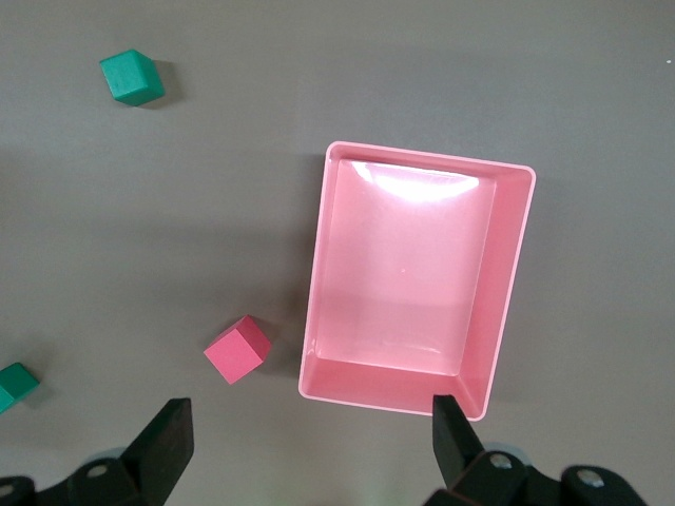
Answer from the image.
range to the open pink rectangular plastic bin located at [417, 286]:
58cm.
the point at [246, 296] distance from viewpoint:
60cm.
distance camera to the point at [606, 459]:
62cm.
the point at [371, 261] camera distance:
58cm.
